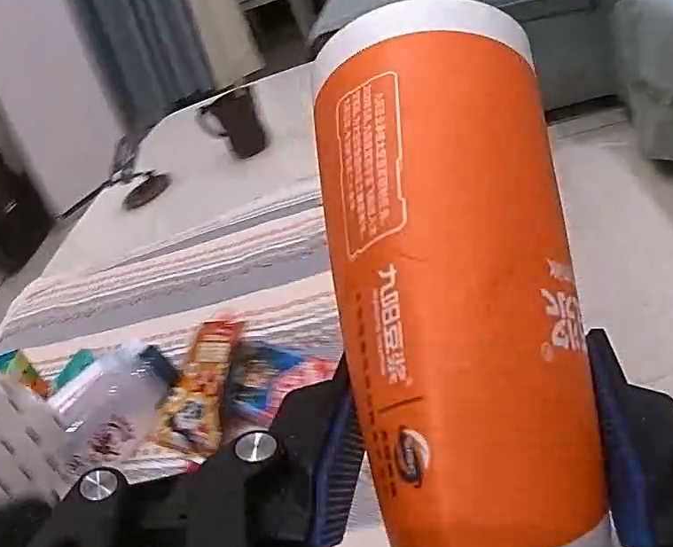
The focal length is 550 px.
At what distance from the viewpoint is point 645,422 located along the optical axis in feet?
0.25

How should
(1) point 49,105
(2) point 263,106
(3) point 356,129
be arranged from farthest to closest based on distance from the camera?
1. (1) point 49,105
2. (2) point 263,106
3. (3) point 356,129

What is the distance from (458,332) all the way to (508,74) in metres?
0.05

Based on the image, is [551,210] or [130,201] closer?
[551,210]

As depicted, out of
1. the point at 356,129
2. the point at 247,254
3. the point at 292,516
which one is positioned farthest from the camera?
the point at 247,254

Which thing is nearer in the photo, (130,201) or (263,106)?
(130,201)

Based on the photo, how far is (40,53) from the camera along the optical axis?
75.04 inches

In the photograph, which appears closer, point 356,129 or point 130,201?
point 356,129

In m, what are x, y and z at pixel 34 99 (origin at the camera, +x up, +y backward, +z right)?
(0.651, -1.960, -1.316)

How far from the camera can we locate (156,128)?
4.012ft

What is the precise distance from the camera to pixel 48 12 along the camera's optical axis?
1.86 m

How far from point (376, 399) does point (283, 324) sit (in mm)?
383

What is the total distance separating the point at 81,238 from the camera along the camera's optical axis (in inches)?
33.71

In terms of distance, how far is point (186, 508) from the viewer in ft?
0.26

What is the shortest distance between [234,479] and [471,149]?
6.7 centimetres

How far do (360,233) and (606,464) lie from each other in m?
0.06

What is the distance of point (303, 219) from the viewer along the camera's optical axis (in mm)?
584

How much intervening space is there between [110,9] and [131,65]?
288 mm

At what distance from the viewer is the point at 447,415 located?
7.7 cm

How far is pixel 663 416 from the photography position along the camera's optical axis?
0.254 feet

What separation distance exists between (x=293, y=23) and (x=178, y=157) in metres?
2.65

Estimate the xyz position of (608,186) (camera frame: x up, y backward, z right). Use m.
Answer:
(0.184, -1.063, 0.582)

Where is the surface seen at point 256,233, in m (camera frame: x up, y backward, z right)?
(0.042, -0.605, -0.090)
